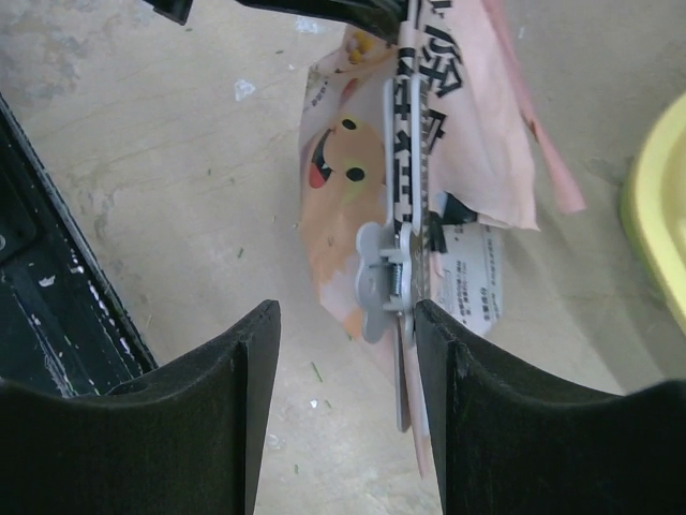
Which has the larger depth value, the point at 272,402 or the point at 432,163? The point at 272,402.
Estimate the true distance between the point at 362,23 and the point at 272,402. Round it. ~27 centimetres.
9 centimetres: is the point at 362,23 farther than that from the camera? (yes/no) Yes.
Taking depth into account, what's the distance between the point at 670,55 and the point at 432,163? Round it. ~24 centimetres.
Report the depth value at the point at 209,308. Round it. ~34 centimetres.
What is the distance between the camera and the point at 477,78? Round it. ~21 centimetres.
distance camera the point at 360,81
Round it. ~20 centimetres.
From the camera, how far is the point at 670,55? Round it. ~30 centimetres.
